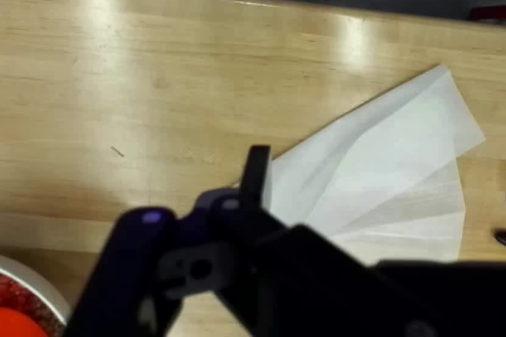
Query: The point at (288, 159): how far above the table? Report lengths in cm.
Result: 0.0 centimetres.
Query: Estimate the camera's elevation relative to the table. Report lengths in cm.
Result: 33.4 centimetres.
